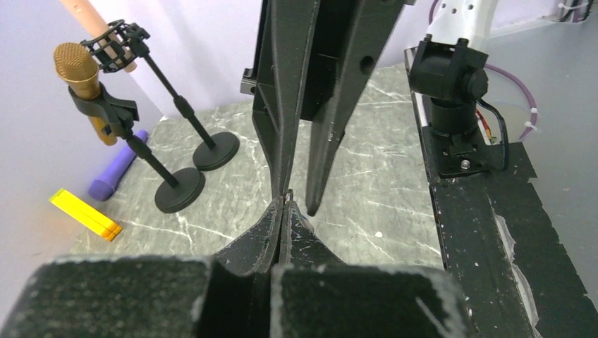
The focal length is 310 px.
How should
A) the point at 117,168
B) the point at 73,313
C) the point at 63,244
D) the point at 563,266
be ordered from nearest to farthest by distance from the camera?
the point at 73,313 → the point at 563,266 → the point at 63,244 → the point at 117,168

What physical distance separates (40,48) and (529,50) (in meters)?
0.967

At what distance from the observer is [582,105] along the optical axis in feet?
1.414

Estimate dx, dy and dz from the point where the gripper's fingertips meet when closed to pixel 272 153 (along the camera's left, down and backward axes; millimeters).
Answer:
(9, -28, -31)

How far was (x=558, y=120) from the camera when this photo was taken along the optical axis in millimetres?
426

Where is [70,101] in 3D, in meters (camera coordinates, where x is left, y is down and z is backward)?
(0.513, -0.158, -0.679)

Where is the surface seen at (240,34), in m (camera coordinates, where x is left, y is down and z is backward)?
(0.135, -0.319, -0.706)

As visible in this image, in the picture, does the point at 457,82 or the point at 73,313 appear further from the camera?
the point at 457,82

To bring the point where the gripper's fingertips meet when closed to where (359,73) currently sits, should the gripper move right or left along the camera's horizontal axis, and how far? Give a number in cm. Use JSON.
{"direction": "right", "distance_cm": 3.7}

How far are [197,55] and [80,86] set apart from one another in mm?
396

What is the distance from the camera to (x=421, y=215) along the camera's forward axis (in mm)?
407

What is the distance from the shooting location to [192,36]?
730 mm

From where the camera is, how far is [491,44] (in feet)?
1.960

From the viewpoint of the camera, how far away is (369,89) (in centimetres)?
64.3

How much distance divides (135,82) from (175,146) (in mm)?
261

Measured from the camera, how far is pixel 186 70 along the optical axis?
803 mm

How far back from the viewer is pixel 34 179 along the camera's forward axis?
23.37 inches

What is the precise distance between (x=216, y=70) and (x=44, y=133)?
1.313 feet

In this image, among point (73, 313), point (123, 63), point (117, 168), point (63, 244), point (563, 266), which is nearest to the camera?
point (73, 313)

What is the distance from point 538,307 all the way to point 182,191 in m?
0.562

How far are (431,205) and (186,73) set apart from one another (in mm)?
694

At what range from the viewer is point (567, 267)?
30.6 centimetres

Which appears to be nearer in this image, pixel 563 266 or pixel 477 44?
pixel 563 266

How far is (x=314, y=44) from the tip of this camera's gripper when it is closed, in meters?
0.091

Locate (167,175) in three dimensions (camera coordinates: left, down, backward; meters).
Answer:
(0.255, 0.009, -0.592)

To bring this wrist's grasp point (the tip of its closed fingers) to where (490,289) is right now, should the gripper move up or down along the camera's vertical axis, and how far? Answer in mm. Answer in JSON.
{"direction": "down", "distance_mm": 109}
